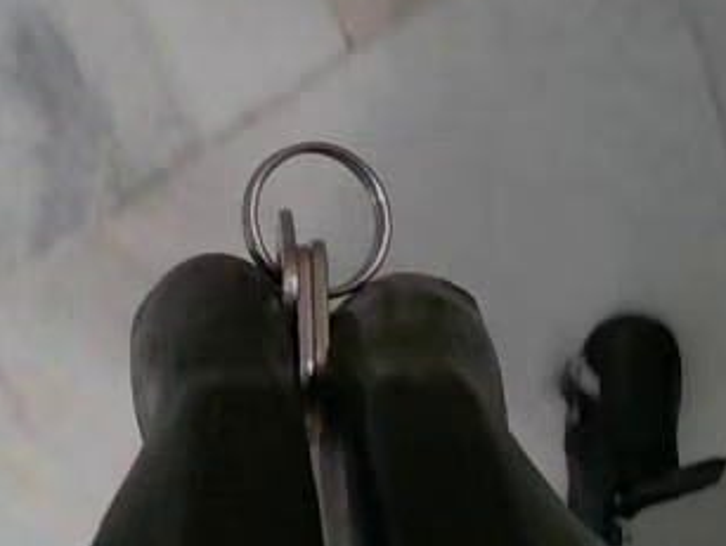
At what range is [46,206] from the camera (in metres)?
0.608

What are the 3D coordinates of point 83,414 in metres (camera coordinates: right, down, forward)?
(-0.186, 0.095, 0.618)

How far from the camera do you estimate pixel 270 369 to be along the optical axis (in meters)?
0.080

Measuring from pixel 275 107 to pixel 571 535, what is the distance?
0.577 m

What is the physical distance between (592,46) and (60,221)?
0.369 metres

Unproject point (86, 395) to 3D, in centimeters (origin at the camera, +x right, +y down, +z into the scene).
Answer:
(-18.4, 8.2, 61.8)

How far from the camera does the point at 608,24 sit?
0.660m

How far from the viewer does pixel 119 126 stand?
24.11 inches

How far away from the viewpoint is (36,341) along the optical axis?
0.611 metres

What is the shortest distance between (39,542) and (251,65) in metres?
0.348

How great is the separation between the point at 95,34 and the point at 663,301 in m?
0.415

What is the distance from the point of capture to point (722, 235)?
67.6cm

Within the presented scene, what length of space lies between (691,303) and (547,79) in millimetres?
179

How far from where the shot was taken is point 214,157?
2.041 feet

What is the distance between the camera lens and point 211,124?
24.46 inches

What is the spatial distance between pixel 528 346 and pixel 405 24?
0.228 metres

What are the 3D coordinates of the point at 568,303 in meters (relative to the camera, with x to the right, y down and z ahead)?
(0.134, 0.021, 0.660)

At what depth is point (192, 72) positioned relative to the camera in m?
0.618
